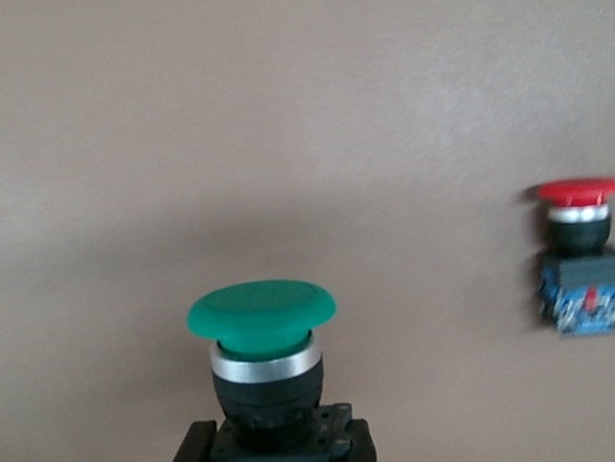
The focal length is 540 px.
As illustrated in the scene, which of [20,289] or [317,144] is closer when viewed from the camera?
[317,144]

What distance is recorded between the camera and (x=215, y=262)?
1.002 ft

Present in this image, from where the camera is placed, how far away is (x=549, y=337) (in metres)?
0.30

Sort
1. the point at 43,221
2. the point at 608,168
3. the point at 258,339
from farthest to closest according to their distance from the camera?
1. the point at 43,221
2. the point at 608,168
3. the point at 258,339

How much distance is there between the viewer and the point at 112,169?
30.4 cm

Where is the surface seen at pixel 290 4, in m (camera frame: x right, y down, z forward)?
(-0.009, -0.118, 0.286)

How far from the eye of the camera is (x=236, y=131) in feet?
0.97

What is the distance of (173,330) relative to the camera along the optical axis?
312 mm

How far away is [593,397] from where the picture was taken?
29.8 centimetres

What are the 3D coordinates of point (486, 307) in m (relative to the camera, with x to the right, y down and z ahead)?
(0.100, 0.043, 0.297)

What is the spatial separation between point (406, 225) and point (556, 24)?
0.13 metres

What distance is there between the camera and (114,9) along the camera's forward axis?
29.3cm

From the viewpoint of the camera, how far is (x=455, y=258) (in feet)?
0.97

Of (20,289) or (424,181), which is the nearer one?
(424,181)

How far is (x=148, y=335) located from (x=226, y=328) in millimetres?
201

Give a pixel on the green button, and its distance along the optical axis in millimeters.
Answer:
(262, 311), 132 millimeters

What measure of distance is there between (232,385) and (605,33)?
26.3 cm

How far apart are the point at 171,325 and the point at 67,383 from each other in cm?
7.7
